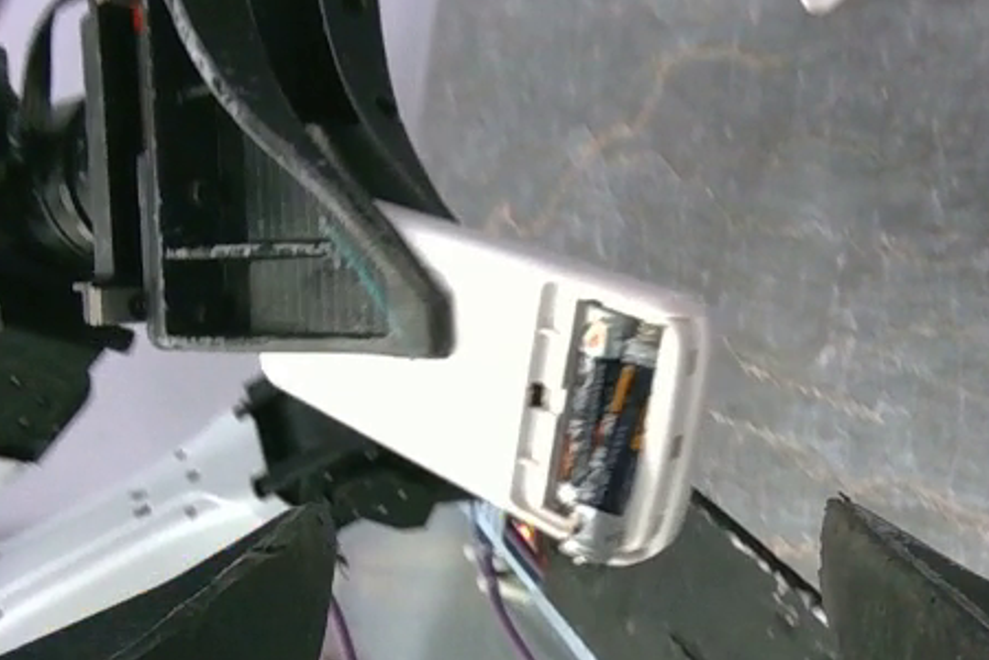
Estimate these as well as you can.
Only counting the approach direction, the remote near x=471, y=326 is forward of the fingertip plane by 59 mm.
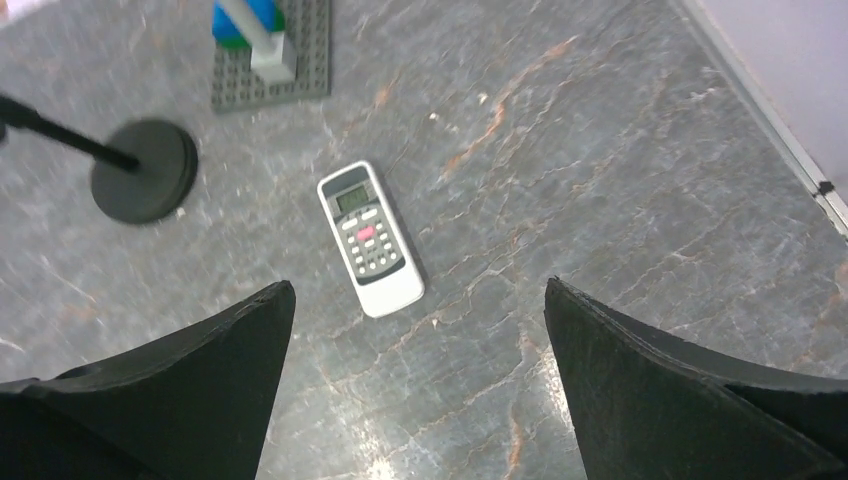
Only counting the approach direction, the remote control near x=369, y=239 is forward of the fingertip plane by 153 mm.
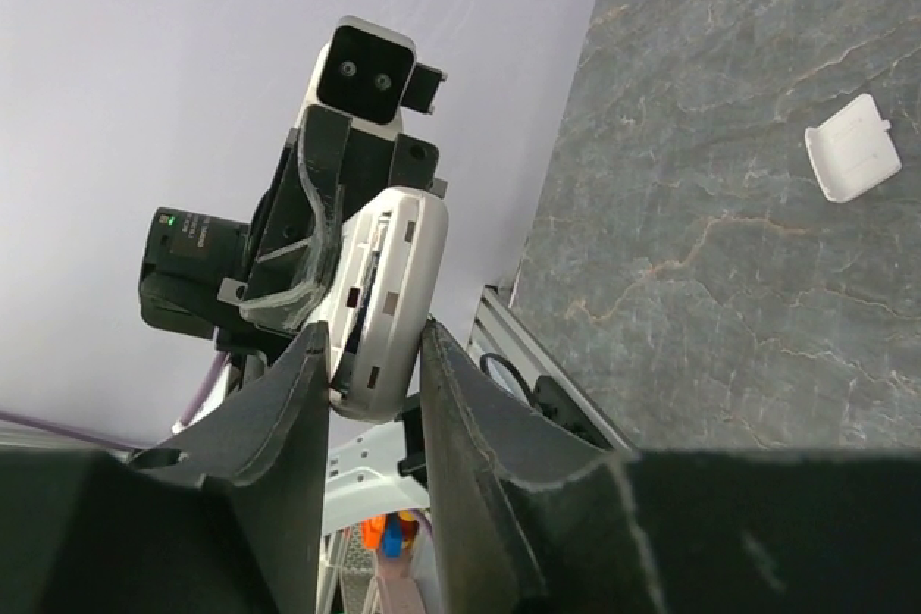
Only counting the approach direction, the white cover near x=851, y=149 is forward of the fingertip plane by 170 mm.
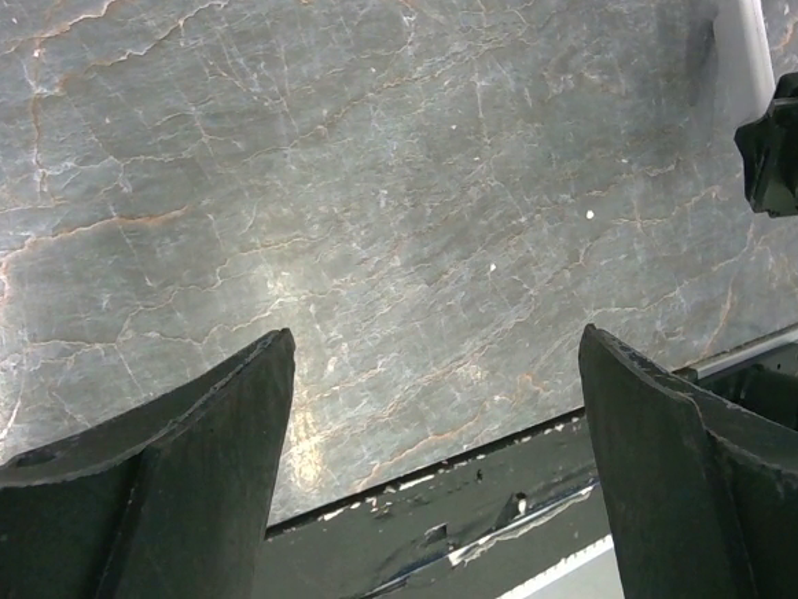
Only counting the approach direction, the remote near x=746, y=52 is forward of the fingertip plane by 353 mm.
